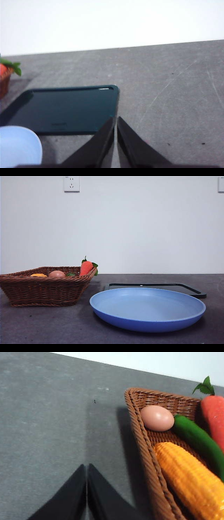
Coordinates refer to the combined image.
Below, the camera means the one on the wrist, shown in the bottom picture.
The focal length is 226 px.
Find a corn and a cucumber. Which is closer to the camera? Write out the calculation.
Corn: pixel (200, 485), depth ≈ 24.1 cm
Cucumber: pixel (200, 443), depth ≈ 35.8 cm
Comparison: 24.1 < 35.8
Closer: corn
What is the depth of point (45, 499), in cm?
25.4
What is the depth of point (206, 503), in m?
0.227
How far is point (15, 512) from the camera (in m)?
0.234
